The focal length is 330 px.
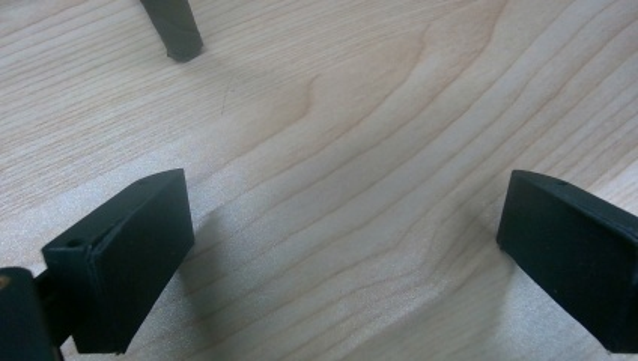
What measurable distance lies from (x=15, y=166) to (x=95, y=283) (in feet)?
0.163

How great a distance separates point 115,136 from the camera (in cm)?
7.0

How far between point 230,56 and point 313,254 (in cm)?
5.2

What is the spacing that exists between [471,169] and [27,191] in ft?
0.295

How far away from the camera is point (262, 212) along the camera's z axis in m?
0.063

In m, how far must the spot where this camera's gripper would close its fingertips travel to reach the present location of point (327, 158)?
0.045

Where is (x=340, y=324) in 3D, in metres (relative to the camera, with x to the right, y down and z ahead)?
(0.004, 0.025, 0.056)

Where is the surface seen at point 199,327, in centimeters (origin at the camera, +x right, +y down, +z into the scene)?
(-2.0, 2.5, 5.5)

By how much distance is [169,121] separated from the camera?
72 millimetres

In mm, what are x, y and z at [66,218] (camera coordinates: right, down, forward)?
(-49, 7, 62)

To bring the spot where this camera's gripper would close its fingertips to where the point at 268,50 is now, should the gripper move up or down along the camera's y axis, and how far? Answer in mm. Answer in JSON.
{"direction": "up", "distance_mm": 34}

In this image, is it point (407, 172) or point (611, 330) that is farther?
point (407, 172)

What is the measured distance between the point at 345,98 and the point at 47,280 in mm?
61

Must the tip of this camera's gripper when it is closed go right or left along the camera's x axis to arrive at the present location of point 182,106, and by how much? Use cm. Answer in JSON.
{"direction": "left", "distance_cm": 4.0}

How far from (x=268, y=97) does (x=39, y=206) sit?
51mm

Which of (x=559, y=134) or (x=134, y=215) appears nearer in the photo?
(x=134, y=215)

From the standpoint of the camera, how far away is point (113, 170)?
67 millimetres

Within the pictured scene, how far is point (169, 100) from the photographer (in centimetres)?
7.4

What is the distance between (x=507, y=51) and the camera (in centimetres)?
8.1

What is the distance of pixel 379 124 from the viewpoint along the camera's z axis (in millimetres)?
72

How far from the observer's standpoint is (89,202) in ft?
0.209

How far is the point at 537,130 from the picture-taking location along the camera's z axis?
0.236 feet

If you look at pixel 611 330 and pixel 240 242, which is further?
pixel 240 242

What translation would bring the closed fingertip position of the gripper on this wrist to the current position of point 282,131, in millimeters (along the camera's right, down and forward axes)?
(-18, -13, -41)
